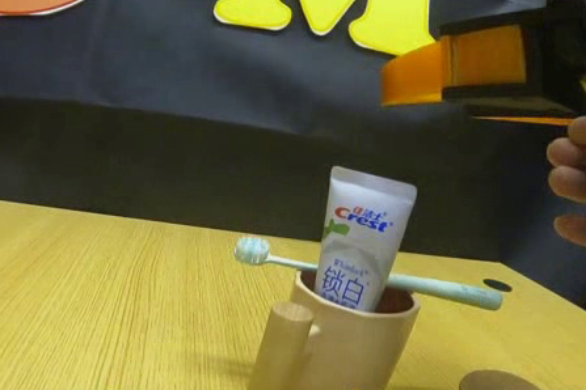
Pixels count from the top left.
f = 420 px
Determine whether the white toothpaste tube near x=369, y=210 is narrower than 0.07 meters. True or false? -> true
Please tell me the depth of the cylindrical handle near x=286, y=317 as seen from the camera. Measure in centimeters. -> 16.8 centimeters.
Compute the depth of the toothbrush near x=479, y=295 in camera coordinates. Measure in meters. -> Close to 0.181 meters.
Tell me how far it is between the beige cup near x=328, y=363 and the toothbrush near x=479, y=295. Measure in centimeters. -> Just about 8.4 centimeters.
